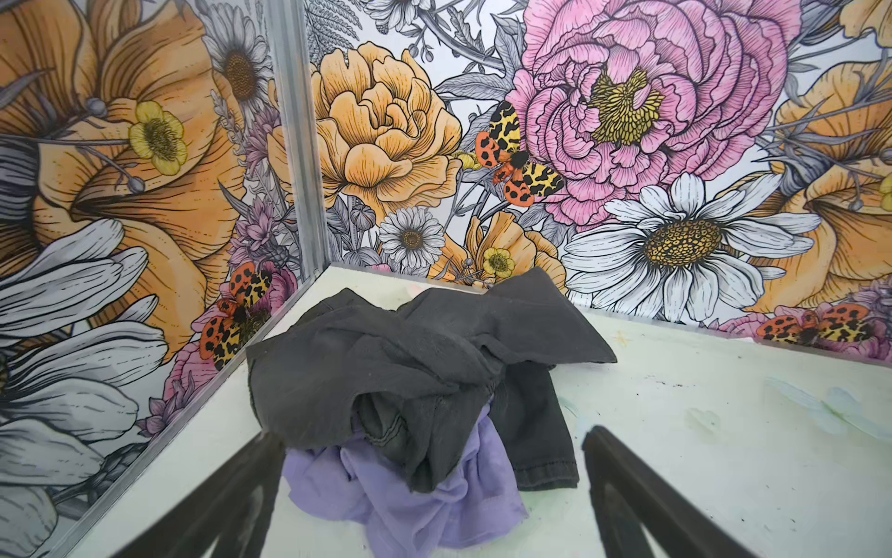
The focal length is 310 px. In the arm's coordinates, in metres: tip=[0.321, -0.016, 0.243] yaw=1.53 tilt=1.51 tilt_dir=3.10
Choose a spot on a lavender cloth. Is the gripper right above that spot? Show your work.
Lavender cloth: at (410, 498)
Spot straight below the gripper: below the picture
Offset right in the picture ≈ -0.002 m
Offset up in the picture ≈ 0.076 m
Picture right, in the arm's axes = (cos(yaw), sin(yaw)) = (cos(1.53), sin(1.53)) = (0.041, 0.999)
Picture up, in the arm's axes = (-sin(yaw), cos(yaw)) = (-0.999, 0.041)
Move = offset right × picture right + offset up × picture up = -0.002 × (0.041, 0.999) + 0.076 × (-0.999, 0.041) = (-0.076, 0.001) m
Goal = tip + move = (0.321, -0.016) + (-0.076, 0.001) = (0.245, -0.015) m
Distance to move = √((-0.076)² + 0.001²) = 0.076 m
Lined up (within 0.02 m)? 0.076 ≥ 0.02, so no
